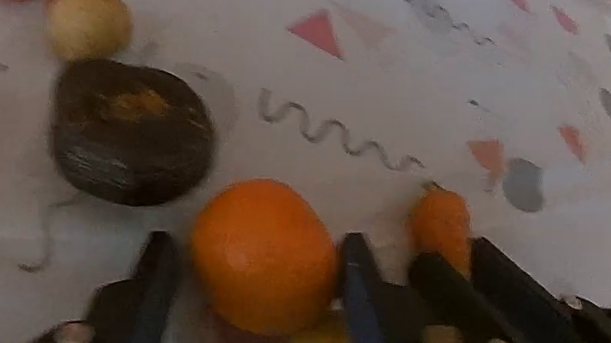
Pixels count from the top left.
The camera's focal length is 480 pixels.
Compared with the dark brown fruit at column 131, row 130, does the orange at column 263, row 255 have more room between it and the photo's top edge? yes
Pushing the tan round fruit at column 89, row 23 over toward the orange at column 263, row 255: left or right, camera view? right
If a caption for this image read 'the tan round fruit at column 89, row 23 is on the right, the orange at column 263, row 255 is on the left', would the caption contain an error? yes
